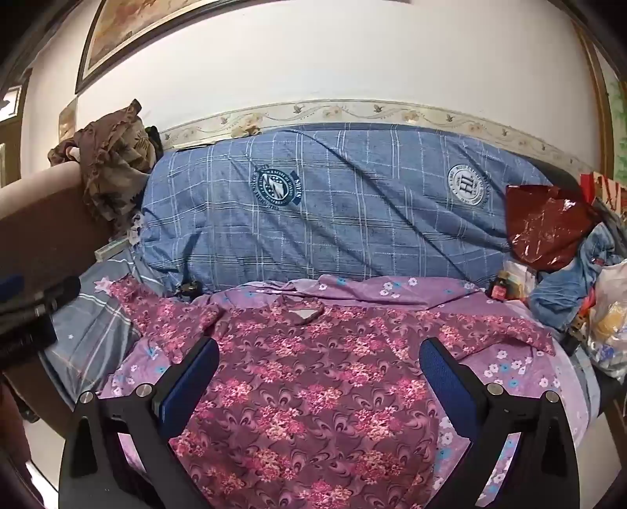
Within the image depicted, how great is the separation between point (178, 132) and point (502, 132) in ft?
4.62

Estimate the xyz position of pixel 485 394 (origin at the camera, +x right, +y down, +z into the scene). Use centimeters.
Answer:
(5.9, 4.4, 6.1)

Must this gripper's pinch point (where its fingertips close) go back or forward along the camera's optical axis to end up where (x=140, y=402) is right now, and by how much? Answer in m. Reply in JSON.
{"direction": "back", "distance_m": 0.074}

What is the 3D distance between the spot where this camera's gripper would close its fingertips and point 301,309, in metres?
0.43

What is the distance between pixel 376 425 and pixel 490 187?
0.69 metres

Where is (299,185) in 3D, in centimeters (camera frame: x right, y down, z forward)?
(-4.8, -21.7, 60.2)

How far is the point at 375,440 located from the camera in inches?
10.50

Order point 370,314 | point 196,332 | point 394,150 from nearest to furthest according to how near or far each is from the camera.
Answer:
point 196,332, point 370,314, point 394,150

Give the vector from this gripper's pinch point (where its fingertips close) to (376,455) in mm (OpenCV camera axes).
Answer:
(77, 217, 116)

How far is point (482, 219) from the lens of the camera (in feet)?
1.84

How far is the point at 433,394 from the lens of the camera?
32.4cm

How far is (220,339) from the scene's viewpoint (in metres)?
0.46

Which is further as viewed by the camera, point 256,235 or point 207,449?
point 256,235

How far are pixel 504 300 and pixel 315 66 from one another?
1012 mm

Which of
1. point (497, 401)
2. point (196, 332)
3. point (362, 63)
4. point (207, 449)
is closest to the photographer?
point (497, 401)

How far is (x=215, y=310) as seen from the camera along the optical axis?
0.51m

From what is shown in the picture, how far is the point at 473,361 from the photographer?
14.34 inches

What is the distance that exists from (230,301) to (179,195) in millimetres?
372

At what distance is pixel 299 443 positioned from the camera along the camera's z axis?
0.27 meters

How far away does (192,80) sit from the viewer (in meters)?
0.68

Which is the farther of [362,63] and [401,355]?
[362,63]

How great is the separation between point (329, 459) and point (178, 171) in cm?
82.1

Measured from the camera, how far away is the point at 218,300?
598 mm

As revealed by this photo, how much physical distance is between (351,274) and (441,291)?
0.24m

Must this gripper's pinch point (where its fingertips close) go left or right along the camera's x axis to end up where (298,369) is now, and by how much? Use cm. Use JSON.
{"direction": "left", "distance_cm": 3.5}

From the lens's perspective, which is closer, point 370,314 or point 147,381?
point 147,381

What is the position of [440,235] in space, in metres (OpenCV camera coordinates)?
(0.325, -0.086, 0.580)
